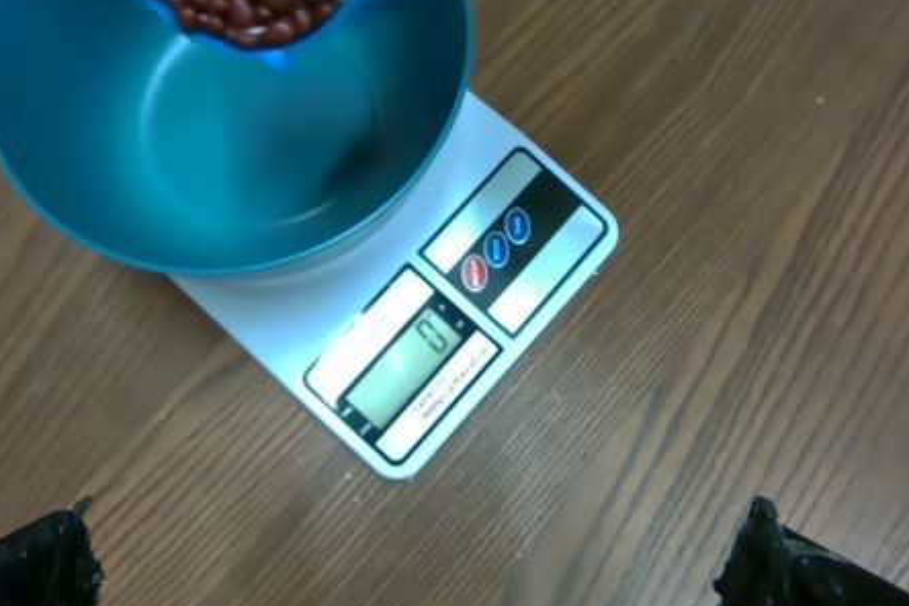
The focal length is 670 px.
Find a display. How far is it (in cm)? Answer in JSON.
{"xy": [426, 342], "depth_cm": 28.3}
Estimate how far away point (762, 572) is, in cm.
9.0
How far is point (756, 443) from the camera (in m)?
0.291
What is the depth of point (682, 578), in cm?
28.0
